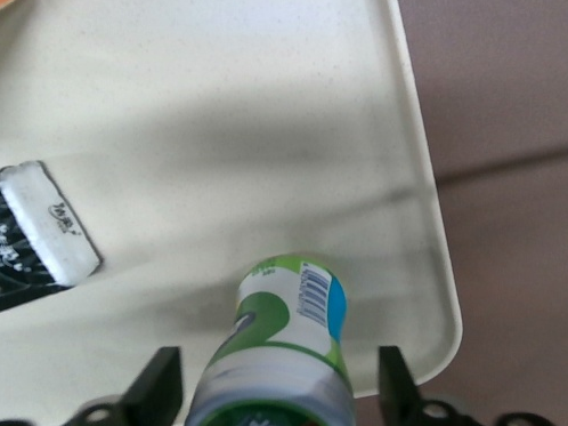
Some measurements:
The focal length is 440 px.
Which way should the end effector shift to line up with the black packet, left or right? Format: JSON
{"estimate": "left"}
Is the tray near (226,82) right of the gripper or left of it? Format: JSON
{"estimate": "left"}
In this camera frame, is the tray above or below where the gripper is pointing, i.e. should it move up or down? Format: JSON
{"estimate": "up"}
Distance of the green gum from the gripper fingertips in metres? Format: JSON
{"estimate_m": 0.030}
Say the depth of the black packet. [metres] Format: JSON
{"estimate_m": 0.176}
